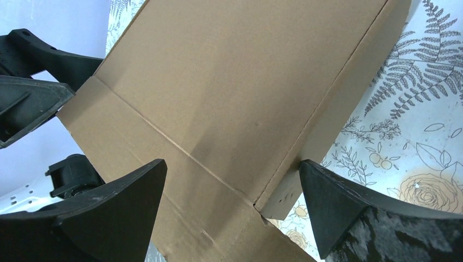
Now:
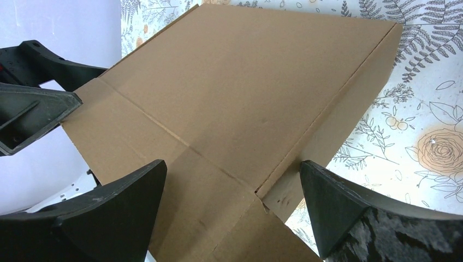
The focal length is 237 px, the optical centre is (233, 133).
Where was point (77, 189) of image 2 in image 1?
[31, 192]
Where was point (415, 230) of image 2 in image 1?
on the gripper
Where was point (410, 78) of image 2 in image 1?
[398, 115]
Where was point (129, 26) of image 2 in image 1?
[117, 22]
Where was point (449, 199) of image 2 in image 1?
hidden
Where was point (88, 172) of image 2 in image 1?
[47, 174]
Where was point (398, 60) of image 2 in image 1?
[388, 94]
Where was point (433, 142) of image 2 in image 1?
[416, 187]
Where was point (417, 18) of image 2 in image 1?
[411, 53]
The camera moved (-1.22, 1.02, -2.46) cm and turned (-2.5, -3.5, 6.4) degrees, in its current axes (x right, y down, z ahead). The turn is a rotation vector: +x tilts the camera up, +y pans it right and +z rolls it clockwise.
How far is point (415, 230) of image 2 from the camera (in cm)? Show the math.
In image 1: it moves with the camera, so can't triangulate
Depth by eye ≈ 5.4 cm
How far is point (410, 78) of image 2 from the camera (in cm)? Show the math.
In image 1: (398, 115)
Lens distortion: small
With the camera's turn undone = (398, 115) rotated by (2.5, 3.5, -6.4) degrees = (418, 83)
Shift in x = 418 − 410 = 8 px, too small to triangulate
Depth by eye ≈ 21.5 cm
